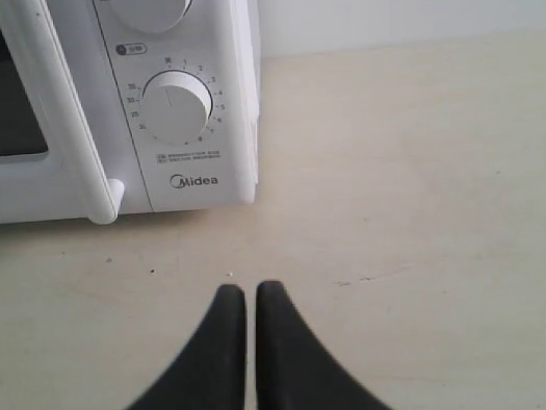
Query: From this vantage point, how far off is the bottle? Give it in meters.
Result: I don't see the bottle anywhere in the frame.
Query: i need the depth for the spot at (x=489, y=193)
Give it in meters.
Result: 0.415 metres
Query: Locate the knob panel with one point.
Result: (x=174, y=106)
